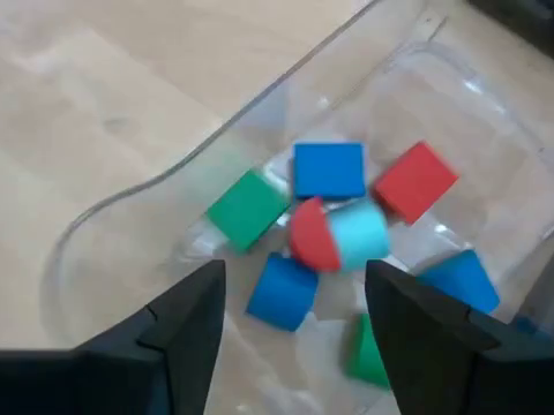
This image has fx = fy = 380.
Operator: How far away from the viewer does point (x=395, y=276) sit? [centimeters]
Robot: 9.4 centimeters.
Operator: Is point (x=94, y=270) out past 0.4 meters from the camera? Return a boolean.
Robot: False
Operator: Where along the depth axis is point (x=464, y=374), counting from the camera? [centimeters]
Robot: 6.4 centimeters.
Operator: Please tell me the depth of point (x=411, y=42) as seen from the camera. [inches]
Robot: 9.7 inches.
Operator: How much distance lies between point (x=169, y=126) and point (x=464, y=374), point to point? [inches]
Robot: 8.2 inches.
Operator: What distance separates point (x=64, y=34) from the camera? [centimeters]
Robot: 23.2 centimeters.
